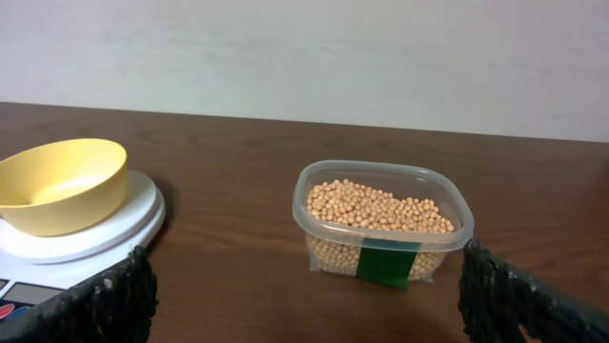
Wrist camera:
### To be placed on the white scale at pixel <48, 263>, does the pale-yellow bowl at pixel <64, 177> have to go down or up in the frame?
Down

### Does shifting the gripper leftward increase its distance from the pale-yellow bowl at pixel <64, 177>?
No

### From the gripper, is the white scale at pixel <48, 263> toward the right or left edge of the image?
Left

